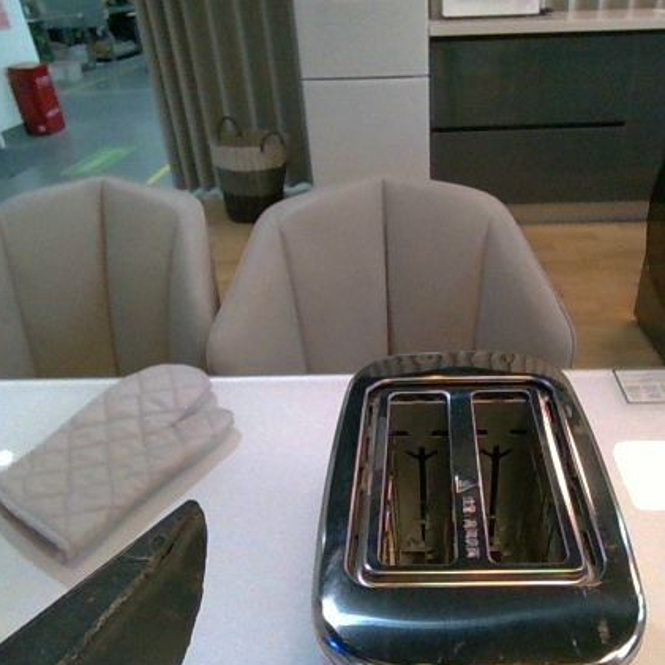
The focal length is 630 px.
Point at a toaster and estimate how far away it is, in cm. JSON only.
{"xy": [480, 615], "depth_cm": 27.2}
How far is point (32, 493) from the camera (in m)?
0.560
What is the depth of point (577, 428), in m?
0.382
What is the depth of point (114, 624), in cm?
7.3
